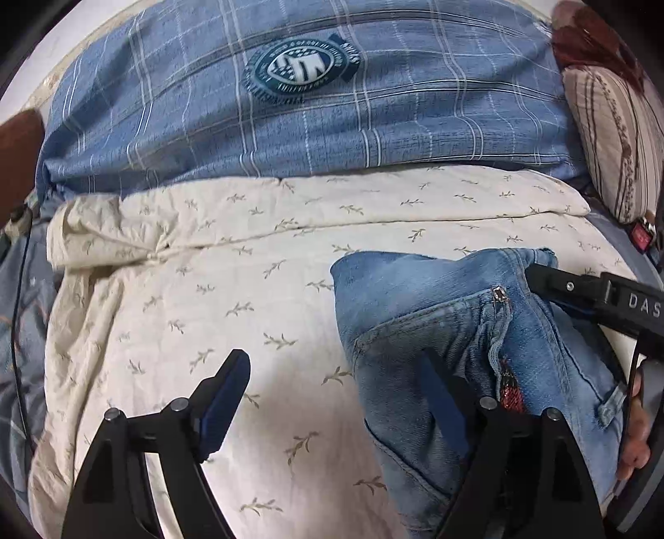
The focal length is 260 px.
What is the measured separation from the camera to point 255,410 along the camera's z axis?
0.146m

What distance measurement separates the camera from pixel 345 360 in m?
0.163

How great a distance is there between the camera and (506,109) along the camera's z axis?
0.879 feet

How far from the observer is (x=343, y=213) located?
26.1 cm

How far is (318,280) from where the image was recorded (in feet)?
0.693

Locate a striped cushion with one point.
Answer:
(614,141)

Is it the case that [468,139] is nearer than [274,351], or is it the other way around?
[274,351]

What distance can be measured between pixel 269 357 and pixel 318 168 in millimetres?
239

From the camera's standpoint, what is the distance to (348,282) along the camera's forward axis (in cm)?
16.1

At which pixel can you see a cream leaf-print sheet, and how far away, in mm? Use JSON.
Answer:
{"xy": [207, 298], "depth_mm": 217}

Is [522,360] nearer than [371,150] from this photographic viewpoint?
Yes

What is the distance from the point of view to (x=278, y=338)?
0.180 meters

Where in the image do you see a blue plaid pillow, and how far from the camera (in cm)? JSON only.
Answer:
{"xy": [315, 108], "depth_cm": 27.6}

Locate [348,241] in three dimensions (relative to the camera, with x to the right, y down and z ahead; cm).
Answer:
(1.7, -4.1, 24.0)

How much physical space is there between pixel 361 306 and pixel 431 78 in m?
0.355

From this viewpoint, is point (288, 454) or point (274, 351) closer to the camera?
point (288, 454)

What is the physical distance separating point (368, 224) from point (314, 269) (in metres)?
0.078

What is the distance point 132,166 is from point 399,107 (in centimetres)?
37.1

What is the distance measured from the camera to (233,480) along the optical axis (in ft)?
0.378

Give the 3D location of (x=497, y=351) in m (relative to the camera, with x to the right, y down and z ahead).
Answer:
(0.073, 0.029, 0.092)
